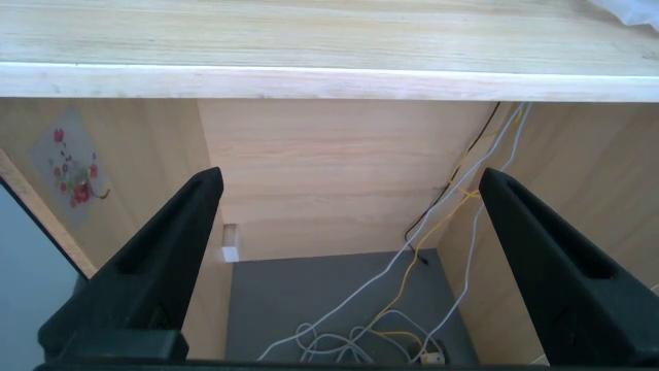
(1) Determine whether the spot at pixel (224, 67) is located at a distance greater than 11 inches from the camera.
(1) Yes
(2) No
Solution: 2
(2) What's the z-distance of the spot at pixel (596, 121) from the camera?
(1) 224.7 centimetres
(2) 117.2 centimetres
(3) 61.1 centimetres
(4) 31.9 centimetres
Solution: 3
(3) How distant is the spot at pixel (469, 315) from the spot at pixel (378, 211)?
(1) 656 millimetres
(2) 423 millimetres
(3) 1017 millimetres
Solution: 2
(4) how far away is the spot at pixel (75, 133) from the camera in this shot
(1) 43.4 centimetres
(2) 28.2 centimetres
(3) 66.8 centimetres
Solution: 2
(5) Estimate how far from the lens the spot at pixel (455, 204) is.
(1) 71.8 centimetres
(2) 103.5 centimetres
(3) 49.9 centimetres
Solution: 2
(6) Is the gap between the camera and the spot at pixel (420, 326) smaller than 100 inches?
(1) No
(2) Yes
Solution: 2
